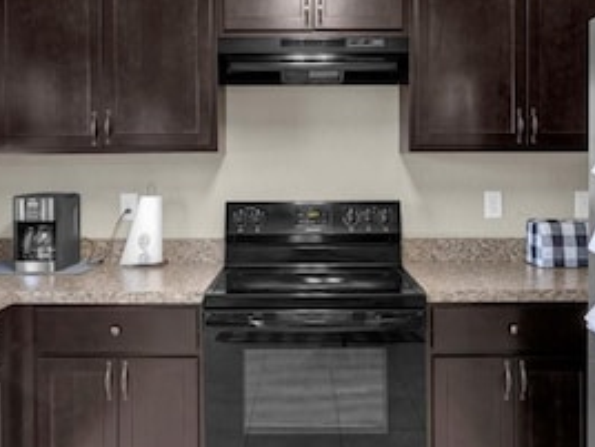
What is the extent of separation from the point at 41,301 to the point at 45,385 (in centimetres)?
30

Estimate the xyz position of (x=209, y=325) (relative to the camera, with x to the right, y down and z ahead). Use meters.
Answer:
(-0.31, 0.35, 2.42)

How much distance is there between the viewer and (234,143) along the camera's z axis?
3.10 m

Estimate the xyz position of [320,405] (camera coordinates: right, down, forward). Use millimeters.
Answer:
(81, 622, 2428)

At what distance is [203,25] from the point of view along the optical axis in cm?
275

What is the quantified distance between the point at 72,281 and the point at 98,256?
0.50 m

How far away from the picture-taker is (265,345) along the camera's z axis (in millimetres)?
2414

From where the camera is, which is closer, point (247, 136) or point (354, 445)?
point (354, 445)

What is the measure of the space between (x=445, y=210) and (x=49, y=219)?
1.71m

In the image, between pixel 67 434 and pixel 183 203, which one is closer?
pixel 67 434

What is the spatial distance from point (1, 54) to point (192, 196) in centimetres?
100

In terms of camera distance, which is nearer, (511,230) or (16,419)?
(16,419)

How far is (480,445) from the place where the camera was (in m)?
2.48

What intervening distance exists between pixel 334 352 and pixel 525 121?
1241 mm

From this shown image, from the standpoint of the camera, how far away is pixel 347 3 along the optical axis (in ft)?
8.96

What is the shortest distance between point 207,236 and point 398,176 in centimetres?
91

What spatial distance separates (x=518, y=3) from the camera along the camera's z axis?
2.72m

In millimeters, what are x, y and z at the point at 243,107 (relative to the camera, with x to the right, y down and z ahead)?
(-249, -535, 3083)

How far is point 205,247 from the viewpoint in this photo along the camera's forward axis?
311cm

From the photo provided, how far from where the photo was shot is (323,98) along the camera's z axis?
3.06 m

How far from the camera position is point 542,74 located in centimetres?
276
